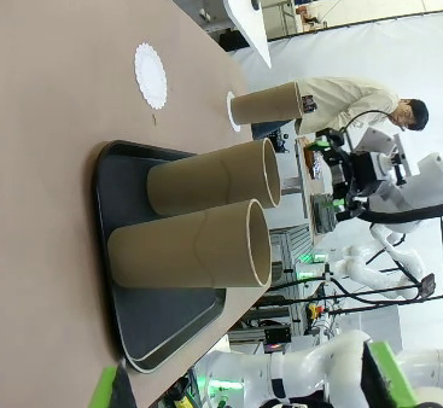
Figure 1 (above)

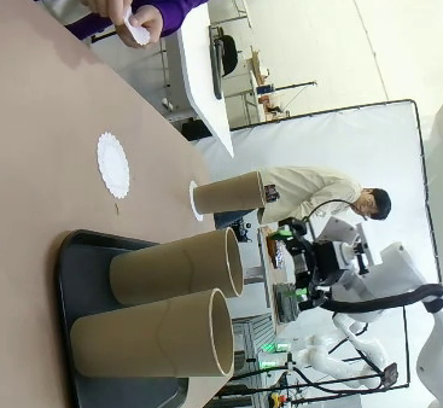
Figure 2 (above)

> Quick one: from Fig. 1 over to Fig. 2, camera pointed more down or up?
up
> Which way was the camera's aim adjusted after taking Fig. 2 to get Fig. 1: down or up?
down
